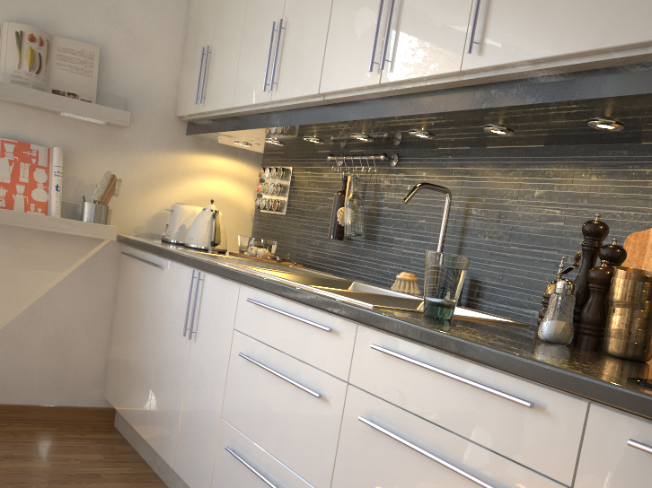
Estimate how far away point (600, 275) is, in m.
1.69
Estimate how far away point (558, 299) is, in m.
1.66
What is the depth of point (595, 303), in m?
1.61
